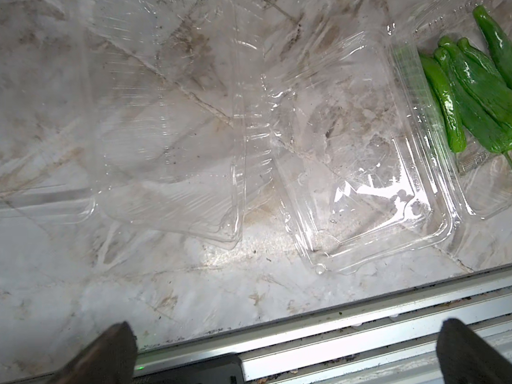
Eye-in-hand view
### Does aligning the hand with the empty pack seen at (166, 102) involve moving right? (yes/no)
no

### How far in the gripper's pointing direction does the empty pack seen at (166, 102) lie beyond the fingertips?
approximately 7.5 inches

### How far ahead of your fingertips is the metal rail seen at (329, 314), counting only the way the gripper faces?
approximately 5.7 inches

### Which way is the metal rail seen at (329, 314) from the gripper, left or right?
right

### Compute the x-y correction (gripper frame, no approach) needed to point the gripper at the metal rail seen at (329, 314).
right 1.6 inches, down 6.9 inches

